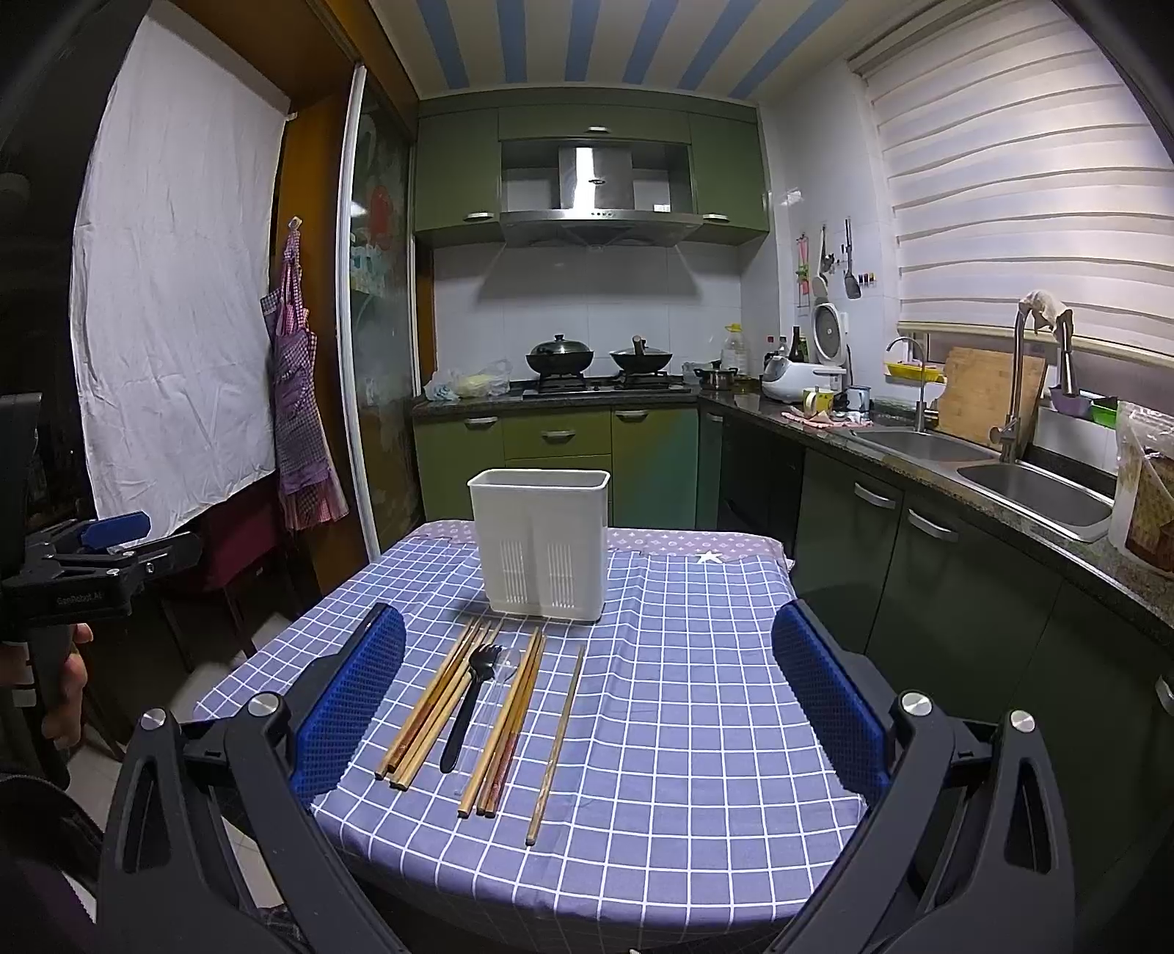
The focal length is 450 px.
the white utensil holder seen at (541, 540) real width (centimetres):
14
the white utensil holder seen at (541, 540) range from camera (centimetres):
47
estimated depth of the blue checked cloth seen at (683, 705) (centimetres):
36
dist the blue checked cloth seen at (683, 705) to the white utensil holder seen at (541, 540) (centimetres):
22
